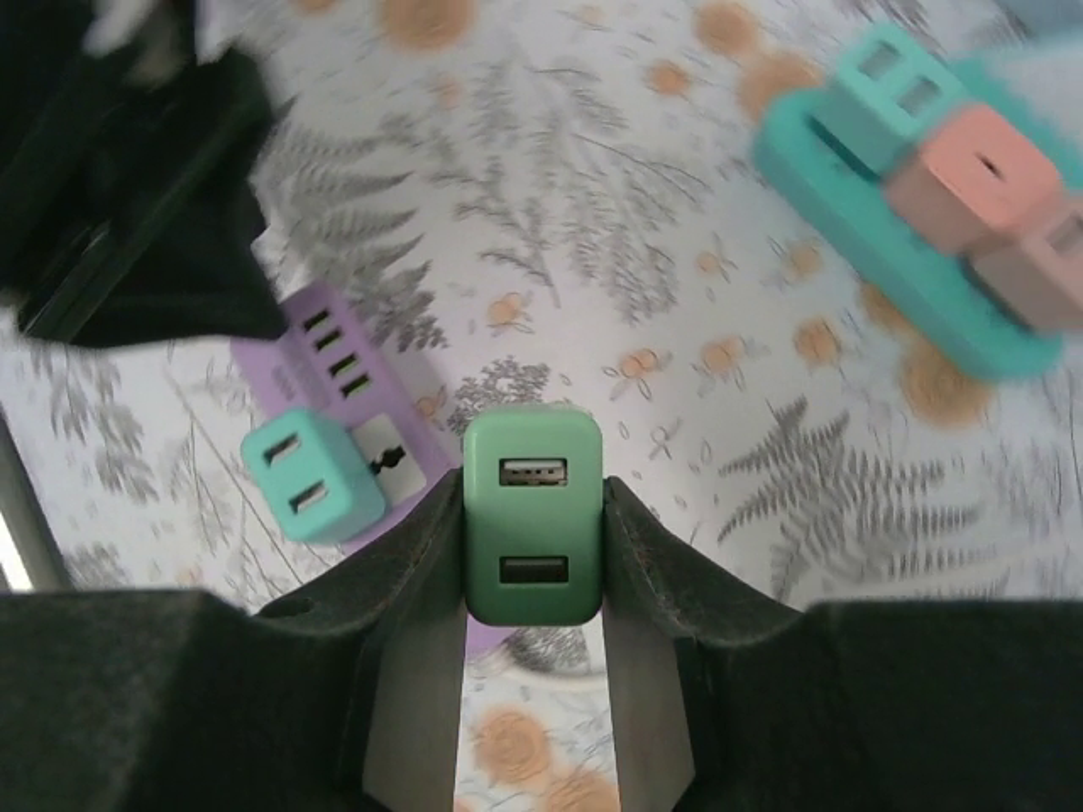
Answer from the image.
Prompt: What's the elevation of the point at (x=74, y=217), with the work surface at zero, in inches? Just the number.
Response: 5.3

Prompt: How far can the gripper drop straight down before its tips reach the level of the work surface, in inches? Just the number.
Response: 5.3

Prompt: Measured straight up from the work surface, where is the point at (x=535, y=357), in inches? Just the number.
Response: 0.0

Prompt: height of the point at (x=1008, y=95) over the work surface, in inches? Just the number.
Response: 1.8

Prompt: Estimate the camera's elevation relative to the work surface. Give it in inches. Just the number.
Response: 11.2

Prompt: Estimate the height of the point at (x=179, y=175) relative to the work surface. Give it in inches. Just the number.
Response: 5.7

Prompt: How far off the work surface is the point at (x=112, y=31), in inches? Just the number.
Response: 6.5

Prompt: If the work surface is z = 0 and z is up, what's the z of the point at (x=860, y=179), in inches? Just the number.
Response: 1.3

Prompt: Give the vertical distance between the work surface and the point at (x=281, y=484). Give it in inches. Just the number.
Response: 3.1

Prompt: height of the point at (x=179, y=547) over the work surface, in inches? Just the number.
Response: 0.0

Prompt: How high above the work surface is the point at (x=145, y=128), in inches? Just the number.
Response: 5.6

